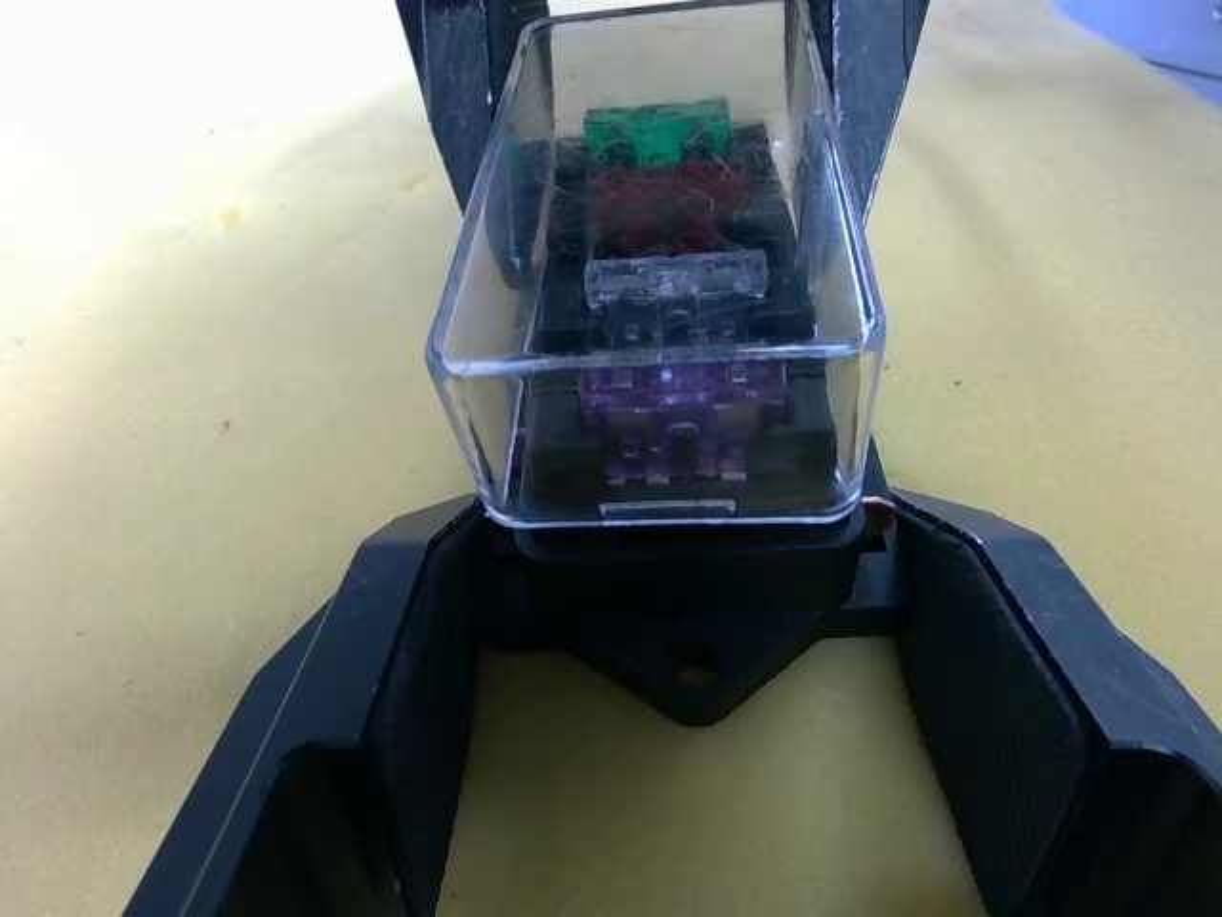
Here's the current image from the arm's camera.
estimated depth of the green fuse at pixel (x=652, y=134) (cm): 10
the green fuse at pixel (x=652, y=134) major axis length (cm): 2
